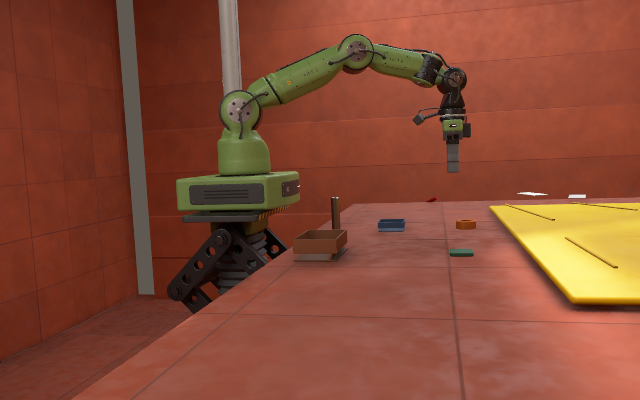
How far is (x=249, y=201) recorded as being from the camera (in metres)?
1.244

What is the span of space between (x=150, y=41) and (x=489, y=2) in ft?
7.289

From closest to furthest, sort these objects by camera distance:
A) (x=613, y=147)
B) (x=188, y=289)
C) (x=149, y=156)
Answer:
(x=188, y=289) → (x=613, y=147) → (x=149, y=156)

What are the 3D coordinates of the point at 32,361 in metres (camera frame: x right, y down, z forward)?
(-1.472, 0.827, 2.689)

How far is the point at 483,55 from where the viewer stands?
10.332 feet

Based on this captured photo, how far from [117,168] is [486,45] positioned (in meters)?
2.594

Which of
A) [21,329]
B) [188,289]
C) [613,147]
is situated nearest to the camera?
[188,289]

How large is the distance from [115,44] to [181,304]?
189.5 cm

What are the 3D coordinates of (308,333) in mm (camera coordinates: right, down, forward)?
(-14, 164, 644)

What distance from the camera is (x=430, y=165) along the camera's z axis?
3.279 meters

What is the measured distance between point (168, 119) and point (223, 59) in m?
2.300

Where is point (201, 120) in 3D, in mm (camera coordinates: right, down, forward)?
(-807, -541, 3575)

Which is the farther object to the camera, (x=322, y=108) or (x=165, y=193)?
(x=165, y=193)

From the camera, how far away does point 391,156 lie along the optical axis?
3325 mm

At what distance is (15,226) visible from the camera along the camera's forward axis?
9.210ft

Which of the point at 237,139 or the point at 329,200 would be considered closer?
the point at 237,139

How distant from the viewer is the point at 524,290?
0.790 meters

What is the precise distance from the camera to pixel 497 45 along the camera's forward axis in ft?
10.260

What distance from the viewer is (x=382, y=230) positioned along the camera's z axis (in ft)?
4.620

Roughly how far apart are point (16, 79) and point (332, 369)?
2.952m

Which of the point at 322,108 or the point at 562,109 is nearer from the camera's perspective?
the point at 562,109

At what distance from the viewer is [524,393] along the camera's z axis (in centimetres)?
46.5

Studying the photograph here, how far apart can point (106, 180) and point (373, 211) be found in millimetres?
2378
